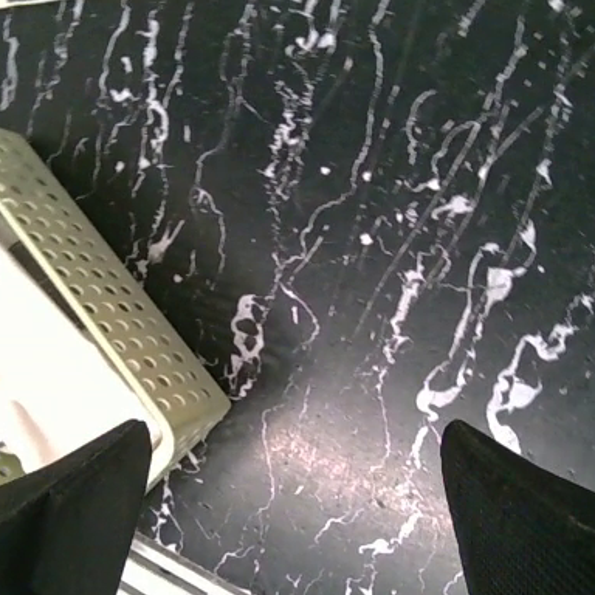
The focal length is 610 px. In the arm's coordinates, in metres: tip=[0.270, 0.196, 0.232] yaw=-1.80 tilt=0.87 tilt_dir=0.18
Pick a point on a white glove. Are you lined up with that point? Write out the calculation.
White glove: at (45, 392)
Where the gripper would land if it went straight down: (464, 358)
Offset right in the picture ≈ -0.270 m
Offset up in the picture ≈ -0.030 m
Picture right, in the arm's axes = (cos(yaw), sin(yaw)) = (cos(-1.80), sin(-1.80)) = (-0.227, -0.974)
Picture up, in the arm's axes = (-sin(yaw), cos(yaw)) = (0.974, -0.227)
Move = offset right × picture right + offset up × picture up = -0.270 × (-0.227, -0.974) + (-0.030) × (0.974, -0.227) = (0.032, 0.270) m
Target = tip + move = (0.270, 0.196) + (0.032, 0.270) = (0.302, 0.466) m
Length of the move = √(0.032² + 0.270²) = 0.272 m
Lined up (within 0.02 m)? 0.272 ≥ 0.02, so no
